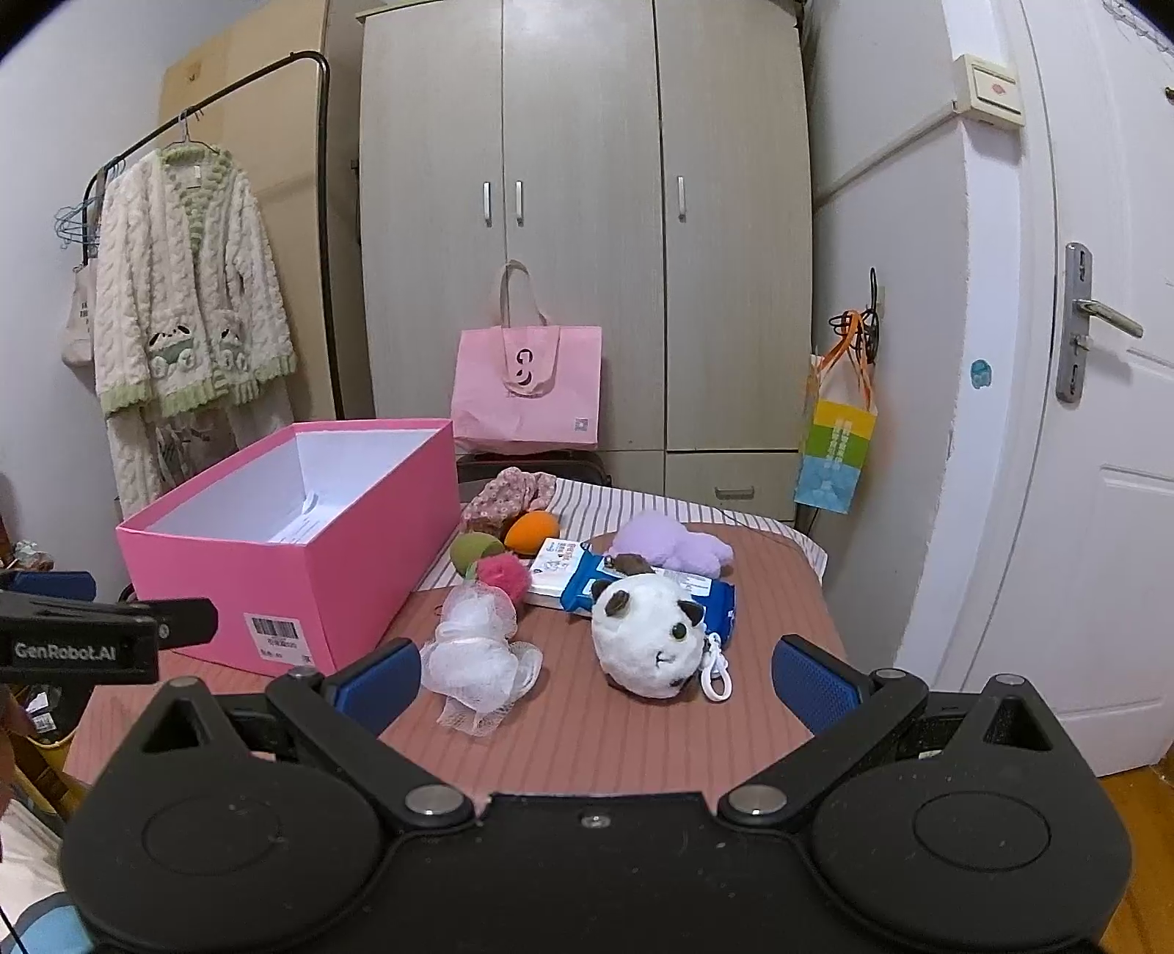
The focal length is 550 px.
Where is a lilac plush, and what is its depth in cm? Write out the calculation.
Location: (650, 534)
Opposite edges: (620, 529), (732, 559)
Size in the image = √((732 − 620)² + (559 − 529)²) = 116 px
Actual size ≈ 10.1 cm
Depth = focal length × actual size ÷ size in the image = 550 × 10.1 ÷ 116 = 47.9 cm
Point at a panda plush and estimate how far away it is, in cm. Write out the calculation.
Location: (646, 624)
Opposite edges: (649, 573), (649, 698)
Size in the image = 698 − 573 = 125 px
Actual size ≈ 7.6 cm
Depth = focal length × actual size ÷ size in the image = 550 × 7.6 ÷ 125 = 33.4 cm
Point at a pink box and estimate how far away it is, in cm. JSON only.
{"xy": [275, 548], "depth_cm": 28.3}
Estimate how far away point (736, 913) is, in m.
0.039
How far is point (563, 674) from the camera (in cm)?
35.4
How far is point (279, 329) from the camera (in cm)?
115.0
